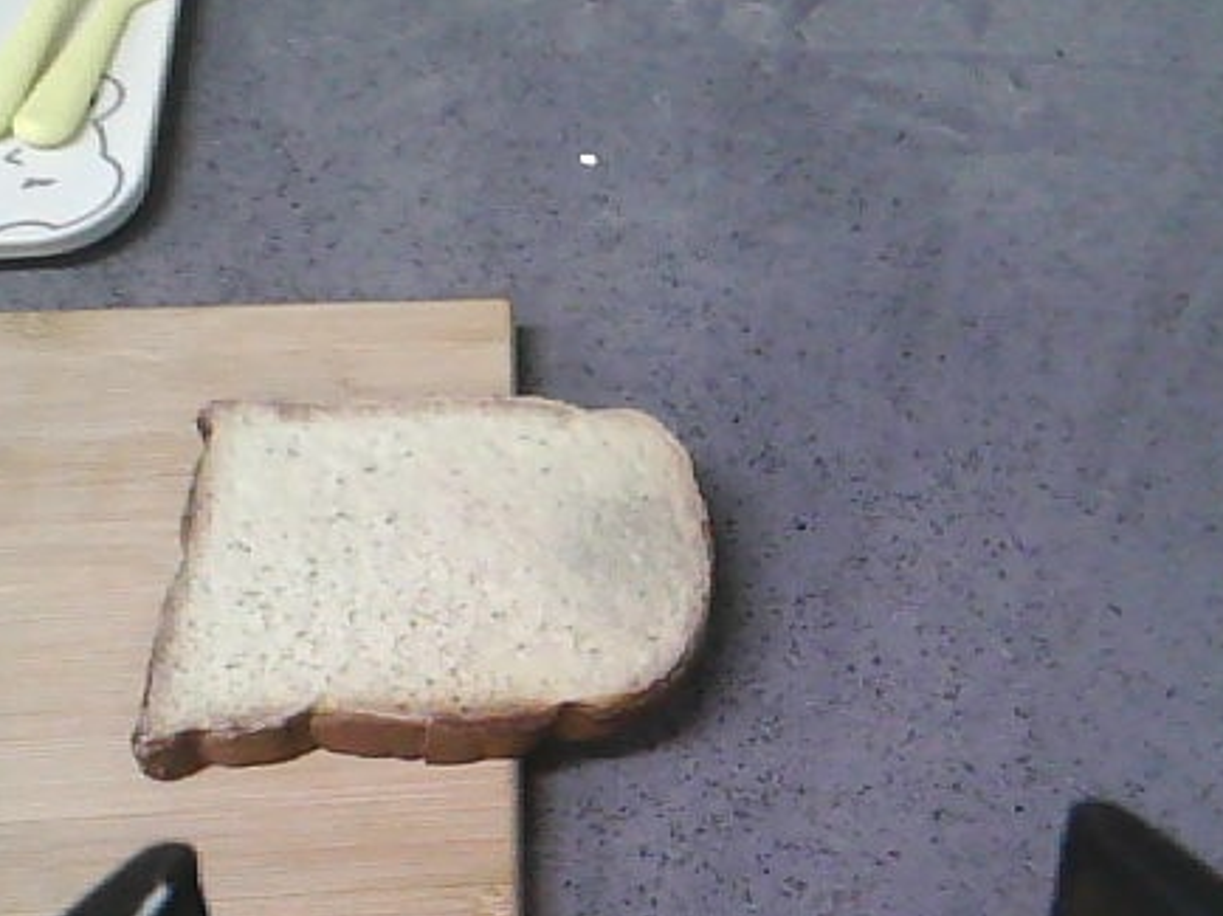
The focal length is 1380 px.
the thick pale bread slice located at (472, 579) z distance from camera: 35 centimetres
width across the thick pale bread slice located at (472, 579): 14 centimetres
